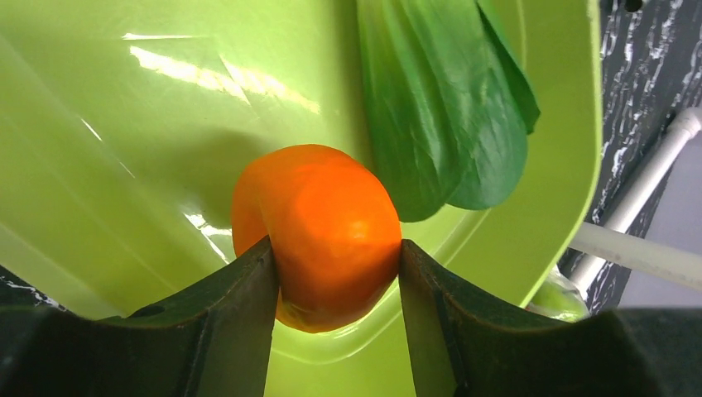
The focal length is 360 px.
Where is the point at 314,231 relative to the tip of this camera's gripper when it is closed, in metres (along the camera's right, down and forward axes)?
(-0.007, -0.008, -0.035)

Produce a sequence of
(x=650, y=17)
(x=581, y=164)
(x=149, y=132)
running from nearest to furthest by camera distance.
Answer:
(x=149, y=132)
(x=581, y=164)
(x=650, y=17)

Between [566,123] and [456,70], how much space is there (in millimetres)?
132

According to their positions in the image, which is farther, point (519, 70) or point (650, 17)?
point (650, 17)

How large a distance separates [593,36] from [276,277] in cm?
22.9

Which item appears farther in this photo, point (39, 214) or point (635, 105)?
point (635, 105)

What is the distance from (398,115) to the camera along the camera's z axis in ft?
0.64

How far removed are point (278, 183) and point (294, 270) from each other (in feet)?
0.10

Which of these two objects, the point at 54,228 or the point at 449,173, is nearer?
the point at 54,228

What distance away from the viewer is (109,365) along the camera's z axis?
45 millimetres

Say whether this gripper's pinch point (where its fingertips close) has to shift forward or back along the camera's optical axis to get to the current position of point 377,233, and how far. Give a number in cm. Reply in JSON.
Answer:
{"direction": "back", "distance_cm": 2.7}

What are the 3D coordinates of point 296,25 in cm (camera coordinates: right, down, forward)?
(-2.6, -9.6, 19.3)

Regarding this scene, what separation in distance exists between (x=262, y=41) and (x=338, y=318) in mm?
144

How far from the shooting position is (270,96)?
196 millimetres

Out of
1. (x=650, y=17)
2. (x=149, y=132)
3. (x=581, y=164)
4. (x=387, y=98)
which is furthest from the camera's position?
(x=650, y=17)

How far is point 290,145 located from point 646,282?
75.4 cm

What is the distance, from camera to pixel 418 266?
4.23 inches

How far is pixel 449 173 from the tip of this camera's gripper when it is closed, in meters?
0.08

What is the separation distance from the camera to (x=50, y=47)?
14.0cm

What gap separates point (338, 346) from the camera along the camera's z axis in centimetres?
26.8

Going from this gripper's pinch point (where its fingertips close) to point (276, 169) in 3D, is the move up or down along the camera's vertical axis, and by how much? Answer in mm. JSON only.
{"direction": "up", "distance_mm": 30}

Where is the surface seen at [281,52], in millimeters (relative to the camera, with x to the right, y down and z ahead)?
(-34, -81, 193)

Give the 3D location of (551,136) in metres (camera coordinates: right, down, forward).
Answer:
(0.157, -0.049, 0.268)

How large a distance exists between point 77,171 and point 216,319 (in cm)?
11.3

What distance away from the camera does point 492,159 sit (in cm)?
19.8

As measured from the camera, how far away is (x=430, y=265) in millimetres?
109

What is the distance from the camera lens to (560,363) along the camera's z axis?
4.3 centimetres
